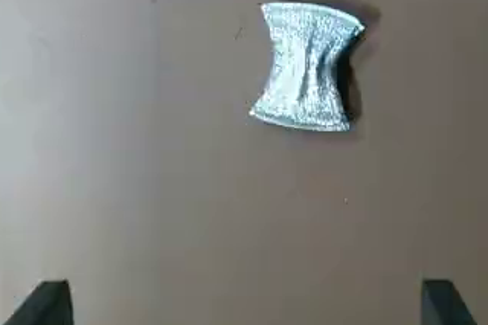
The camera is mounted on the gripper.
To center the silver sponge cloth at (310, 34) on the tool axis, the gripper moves 31 millimetres right and 50 millimetres up.
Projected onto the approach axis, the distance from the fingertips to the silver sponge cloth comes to 402 millimetres.
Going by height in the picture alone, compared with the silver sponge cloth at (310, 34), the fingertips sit lower.
